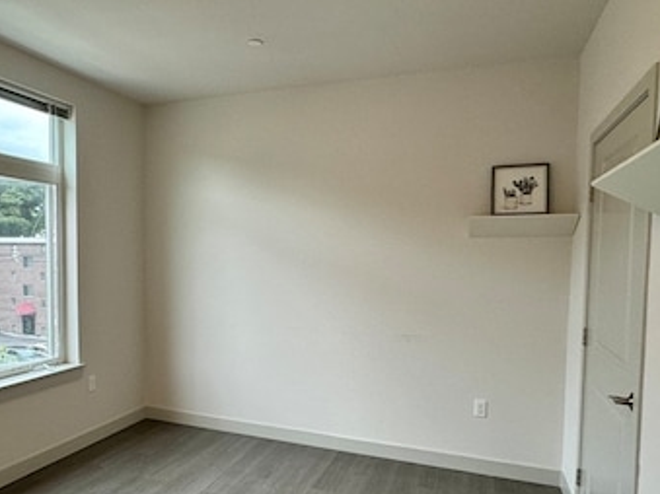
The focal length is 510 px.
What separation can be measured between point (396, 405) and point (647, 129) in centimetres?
235

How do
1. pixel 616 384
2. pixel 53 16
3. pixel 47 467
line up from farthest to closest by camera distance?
pixel 47 467 > pixel 53 16 > pixel 616 384

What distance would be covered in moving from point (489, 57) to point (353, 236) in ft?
4.68

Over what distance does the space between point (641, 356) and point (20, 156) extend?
3.51m

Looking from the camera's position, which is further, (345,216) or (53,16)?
(345,216)

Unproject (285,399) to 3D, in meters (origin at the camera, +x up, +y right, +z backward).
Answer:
(-1.21, -0.37, -3.89)

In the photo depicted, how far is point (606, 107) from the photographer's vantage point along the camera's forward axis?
2.64 meters

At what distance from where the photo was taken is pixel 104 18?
2.69m

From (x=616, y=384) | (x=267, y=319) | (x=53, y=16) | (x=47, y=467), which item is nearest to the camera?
(x=616, y=384)

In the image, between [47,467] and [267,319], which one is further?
[267,319]

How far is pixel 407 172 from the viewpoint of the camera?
3651mm

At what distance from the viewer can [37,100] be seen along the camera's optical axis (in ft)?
10.7

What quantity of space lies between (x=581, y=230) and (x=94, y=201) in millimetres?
3284

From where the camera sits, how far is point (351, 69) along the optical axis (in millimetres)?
3559

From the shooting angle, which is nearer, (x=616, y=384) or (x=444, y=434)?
(x=616, y=384)

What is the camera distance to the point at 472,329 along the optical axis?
11.5 feet

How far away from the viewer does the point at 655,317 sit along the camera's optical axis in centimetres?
182

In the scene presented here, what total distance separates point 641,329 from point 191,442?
310 centimetres

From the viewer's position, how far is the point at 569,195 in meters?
3.37

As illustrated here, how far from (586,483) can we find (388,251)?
1.78 m

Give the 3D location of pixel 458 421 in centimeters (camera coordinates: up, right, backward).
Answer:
(-121, 85, -351)

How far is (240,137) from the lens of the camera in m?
4.03

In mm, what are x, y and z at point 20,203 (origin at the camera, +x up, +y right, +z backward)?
(285, -2067, -3181)
